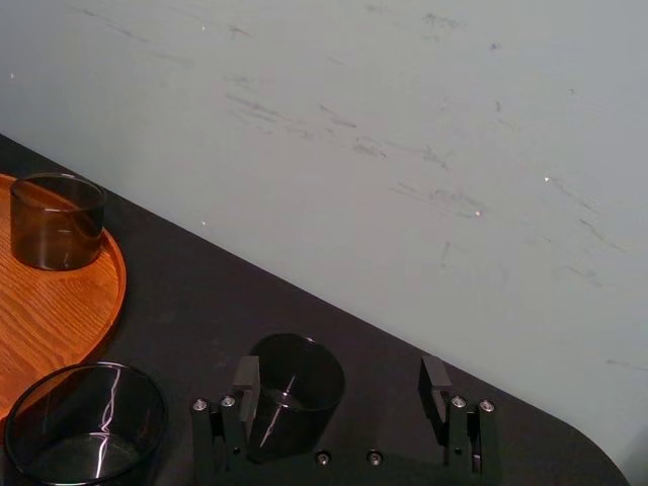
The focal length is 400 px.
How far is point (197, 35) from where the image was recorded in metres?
0.402

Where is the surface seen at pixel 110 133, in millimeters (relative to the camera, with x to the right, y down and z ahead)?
(-257, -139, 473)

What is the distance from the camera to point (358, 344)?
0.403 metres

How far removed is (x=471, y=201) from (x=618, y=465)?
0.326 m

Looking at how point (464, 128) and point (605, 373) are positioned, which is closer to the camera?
point (464, 128)

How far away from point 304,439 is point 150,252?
26.3cm

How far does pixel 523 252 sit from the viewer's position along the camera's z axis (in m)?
0.377

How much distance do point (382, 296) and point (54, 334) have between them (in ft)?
0.981

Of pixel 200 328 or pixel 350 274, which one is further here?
pixel 350 274

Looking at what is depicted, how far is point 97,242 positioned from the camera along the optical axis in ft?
1.166

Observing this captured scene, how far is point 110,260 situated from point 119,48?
0.791 ft

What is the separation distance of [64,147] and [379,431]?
0.500 meters

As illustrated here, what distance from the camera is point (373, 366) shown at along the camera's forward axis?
1.247 feet

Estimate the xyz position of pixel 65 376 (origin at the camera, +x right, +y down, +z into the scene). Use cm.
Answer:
(-13.5, 6.6, 20.4)

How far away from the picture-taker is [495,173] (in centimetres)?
36.1

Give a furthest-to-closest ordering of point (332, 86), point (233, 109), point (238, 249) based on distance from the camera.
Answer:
point (238, 249), point (233, 109), point (332, 86)

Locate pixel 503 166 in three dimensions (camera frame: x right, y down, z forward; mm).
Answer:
(160, -74, 357)

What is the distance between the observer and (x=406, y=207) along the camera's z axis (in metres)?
0.397

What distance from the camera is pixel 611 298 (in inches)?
14.44

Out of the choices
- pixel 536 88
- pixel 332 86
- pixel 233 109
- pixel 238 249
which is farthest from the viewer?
pixel 238 249

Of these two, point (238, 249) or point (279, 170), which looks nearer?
point (279, 170)

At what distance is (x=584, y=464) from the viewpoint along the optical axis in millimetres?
358

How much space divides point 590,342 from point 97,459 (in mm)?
421
